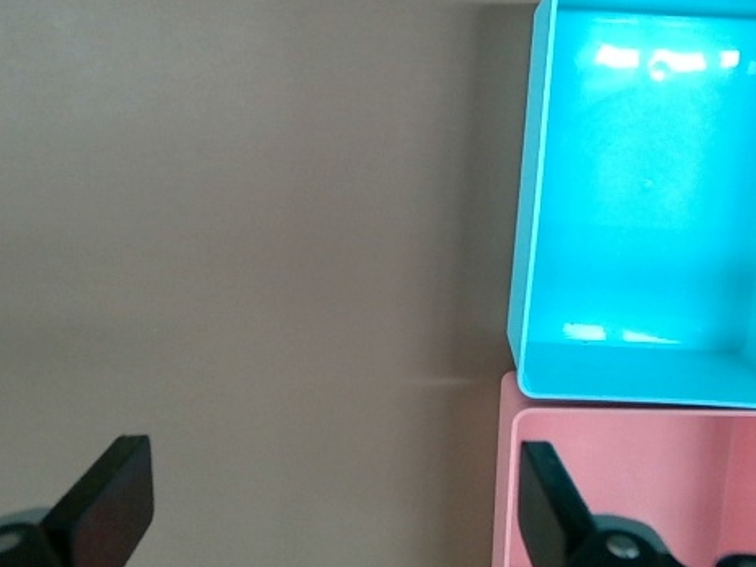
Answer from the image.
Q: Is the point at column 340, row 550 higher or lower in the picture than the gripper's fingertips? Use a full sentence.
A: The point at column 340, row 550 is lower in the picture.
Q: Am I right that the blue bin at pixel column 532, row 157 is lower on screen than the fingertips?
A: No.
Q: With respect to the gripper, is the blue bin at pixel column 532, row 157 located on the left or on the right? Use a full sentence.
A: The side of the gripper that the blue bin at pixel column 532, row 157 is on is the right.
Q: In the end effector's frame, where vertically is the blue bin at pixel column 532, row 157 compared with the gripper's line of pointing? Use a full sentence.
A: The TCP, moving up or down in the tool frame to center on the blue bin at pixel column 532, row 157, needs to go 2.9 inches up.
